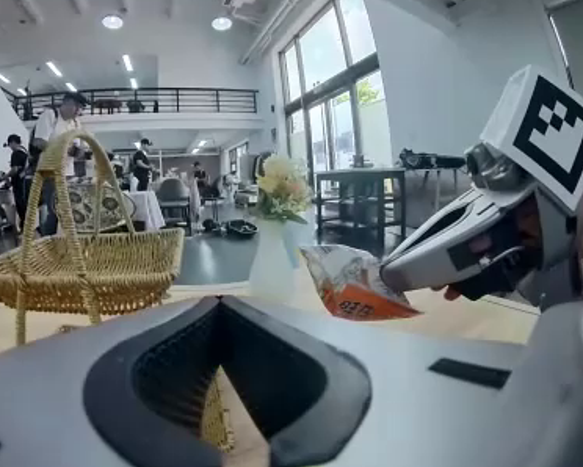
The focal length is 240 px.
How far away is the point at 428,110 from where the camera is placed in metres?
2.79

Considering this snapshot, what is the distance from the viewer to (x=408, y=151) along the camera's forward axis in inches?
106.15

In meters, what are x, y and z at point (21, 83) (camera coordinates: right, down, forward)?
(-7.013, -3.820, 2.710)

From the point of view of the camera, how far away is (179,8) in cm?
377.4

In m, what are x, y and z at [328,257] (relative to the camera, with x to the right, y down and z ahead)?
(0.031, 0.021, 0.209)

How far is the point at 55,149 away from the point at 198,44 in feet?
23.24

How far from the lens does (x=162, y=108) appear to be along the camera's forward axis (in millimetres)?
4941

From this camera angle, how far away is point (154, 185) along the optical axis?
268.6cm

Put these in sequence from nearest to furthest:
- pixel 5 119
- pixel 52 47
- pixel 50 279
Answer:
pixel 50 279 → pixel 5 119 → pixel 52 47

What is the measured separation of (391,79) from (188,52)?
16.829 feet

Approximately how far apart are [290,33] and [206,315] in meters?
6.69

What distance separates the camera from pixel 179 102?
506.2 cm

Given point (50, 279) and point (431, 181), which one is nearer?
point (50, 279)

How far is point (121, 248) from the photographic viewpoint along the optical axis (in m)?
0.25

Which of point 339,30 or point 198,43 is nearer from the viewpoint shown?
point 339,30

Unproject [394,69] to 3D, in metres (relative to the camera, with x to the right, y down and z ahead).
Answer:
(1.640, -2.235, 2.974)

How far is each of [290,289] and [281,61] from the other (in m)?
6.84

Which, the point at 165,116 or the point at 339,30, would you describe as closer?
the point at 339,30

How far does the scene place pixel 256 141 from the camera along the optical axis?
6.42 m

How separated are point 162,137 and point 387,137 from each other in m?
5.41

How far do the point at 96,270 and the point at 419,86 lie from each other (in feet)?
12.37

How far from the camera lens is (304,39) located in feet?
15.61

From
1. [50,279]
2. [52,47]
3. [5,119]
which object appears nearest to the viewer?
[50,279]
